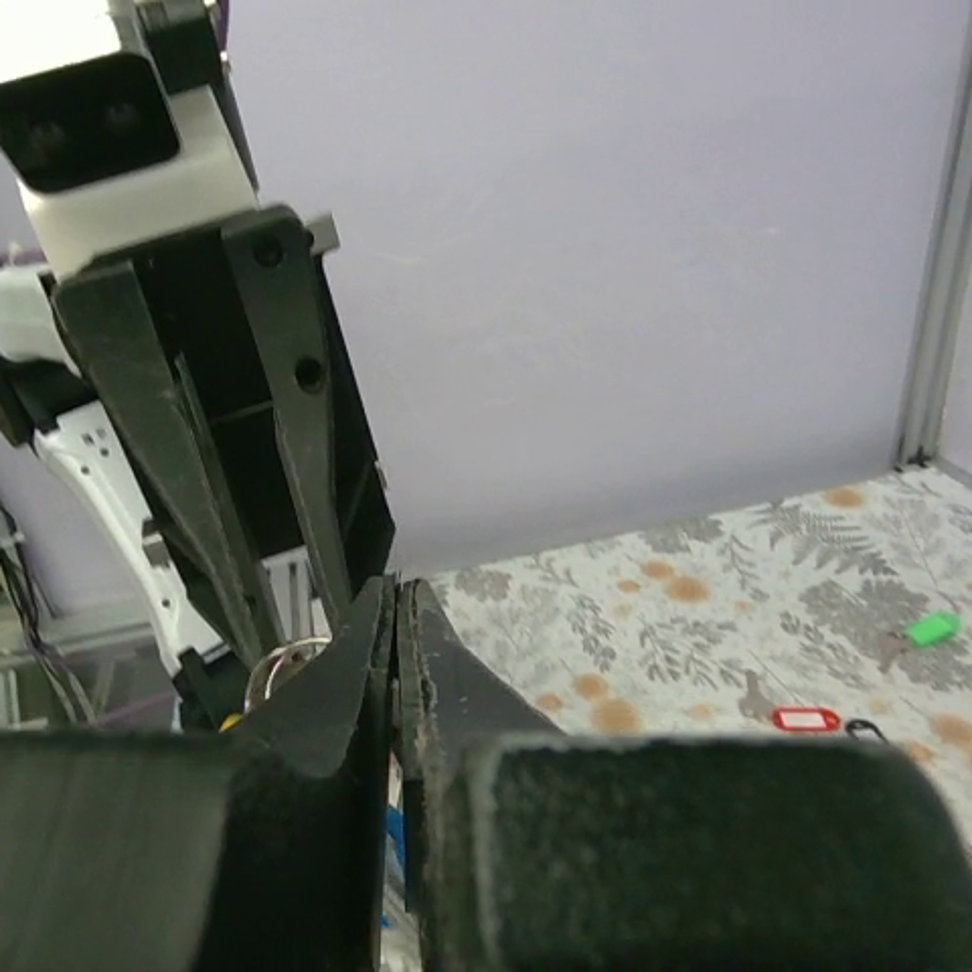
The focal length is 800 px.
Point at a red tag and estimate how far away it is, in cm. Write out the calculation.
Position in the image: (794, 717)
Edge pixels: (772, 719), (839, 719)
Span in the image = 839 − 772 = 67 px
True span ≈ 4.9 cm
Depth = focal length × true span / span in the image = 800 × 4.9 / 67 = 58.5 cm
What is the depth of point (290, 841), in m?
0.04
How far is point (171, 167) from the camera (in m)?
0.20
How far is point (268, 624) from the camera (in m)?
0.19
